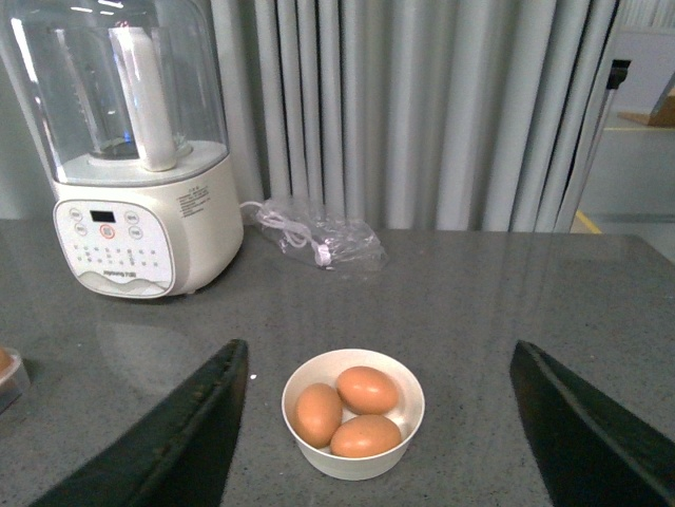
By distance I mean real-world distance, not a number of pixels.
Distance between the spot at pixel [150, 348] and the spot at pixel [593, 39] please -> approx 0.707 metres
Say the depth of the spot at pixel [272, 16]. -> 0.598 metres, roughly.
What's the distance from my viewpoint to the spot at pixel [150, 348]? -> I'd estimate 0.480 metres.
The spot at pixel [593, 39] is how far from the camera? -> It's 0.577 metres away.
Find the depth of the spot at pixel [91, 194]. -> 0.476 metres from the camera.
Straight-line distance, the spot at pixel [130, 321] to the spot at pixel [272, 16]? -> Around 0.464 metres.
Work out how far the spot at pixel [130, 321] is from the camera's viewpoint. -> About 0.524 metres.
